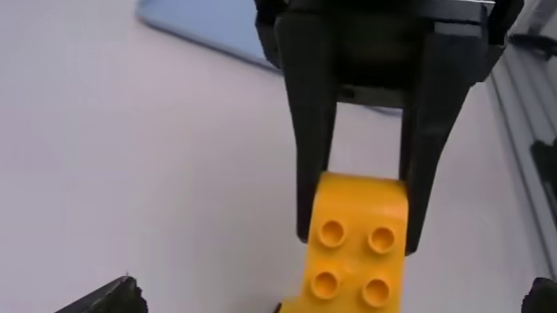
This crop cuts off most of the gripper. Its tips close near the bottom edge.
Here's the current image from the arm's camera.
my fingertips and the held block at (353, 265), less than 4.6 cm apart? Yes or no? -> yes
